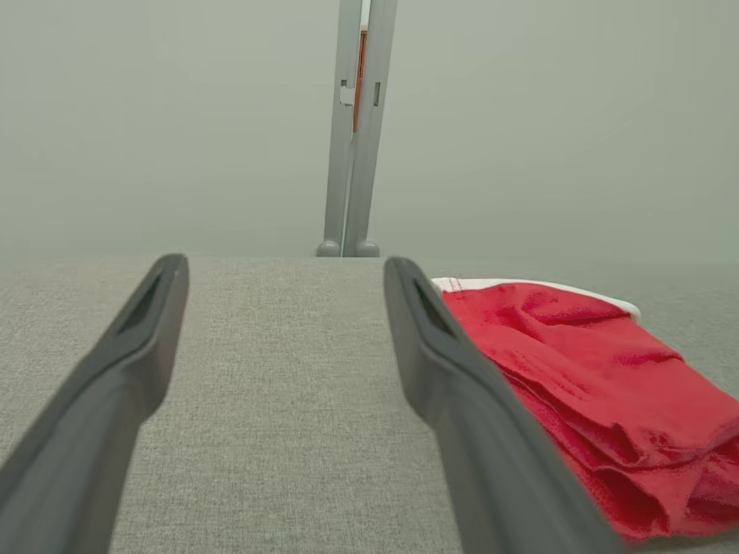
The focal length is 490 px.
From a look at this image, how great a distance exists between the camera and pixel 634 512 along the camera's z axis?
0.229 meters

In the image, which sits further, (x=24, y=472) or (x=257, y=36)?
(x=257, y=36)

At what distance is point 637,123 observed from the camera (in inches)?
33.64

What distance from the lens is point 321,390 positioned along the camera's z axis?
0.312 metres

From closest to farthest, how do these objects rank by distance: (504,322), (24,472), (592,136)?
(24,472) < (504,322) < (592,136)

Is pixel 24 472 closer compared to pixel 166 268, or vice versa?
pixel 24 472

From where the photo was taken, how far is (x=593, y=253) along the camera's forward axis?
0.962 m

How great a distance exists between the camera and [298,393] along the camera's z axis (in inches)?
12.05

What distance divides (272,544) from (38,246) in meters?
0.710

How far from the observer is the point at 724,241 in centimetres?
101.4

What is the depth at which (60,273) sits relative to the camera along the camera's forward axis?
16.04 inches

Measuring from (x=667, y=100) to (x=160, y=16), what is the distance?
791mm

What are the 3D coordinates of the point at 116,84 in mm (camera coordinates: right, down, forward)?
(-359, -277, 627)

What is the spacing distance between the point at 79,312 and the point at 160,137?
415 millimetres

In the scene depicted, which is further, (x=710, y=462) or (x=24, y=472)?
(x=710, y=462)

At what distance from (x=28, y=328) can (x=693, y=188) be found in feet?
3.393

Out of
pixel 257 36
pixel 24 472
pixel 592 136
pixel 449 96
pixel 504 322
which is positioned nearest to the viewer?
pixel 24 472

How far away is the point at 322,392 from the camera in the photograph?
0.311 m

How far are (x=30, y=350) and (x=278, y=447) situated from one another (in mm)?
195

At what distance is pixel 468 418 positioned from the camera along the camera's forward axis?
7.7 centimetres

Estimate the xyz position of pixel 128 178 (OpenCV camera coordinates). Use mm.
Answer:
(-372, -153, 695)

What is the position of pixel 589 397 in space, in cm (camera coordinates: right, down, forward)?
(9.9, 5.5, 24.9)

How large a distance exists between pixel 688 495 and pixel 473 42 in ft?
2.183
